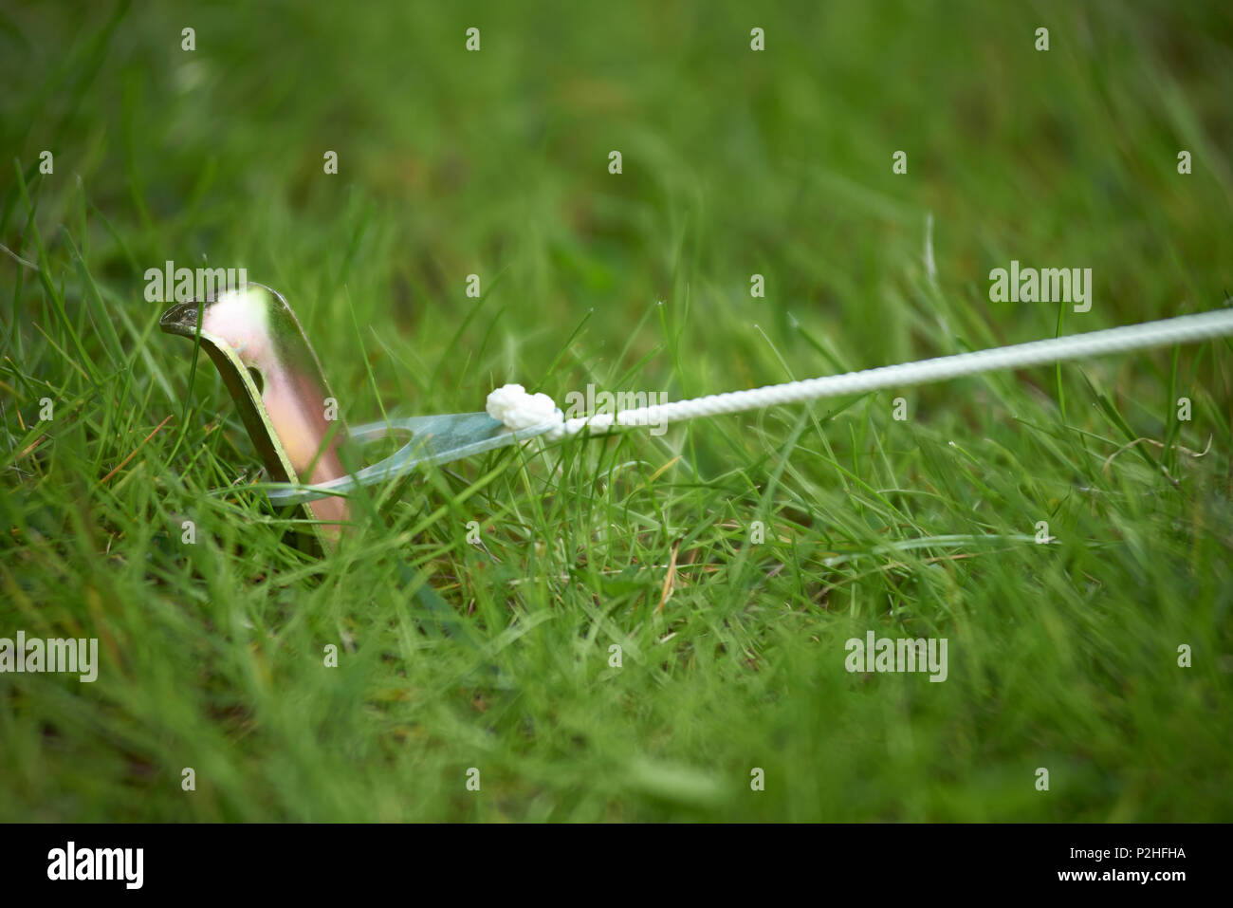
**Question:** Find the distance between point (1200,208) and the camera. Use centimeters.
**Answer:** 32.2 cm

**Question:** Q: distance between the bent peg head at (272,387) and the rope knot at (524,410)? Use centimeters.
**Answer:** 4.4 cm

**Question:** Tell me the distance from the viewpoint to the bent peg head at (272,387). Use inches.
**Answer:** 8.9 in

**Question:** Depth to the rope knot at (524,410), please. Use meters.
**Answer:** 0.225 m

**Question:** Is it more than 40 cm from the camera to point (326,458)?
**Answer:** No

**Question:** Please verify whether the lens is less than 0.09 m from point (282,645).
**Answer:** No

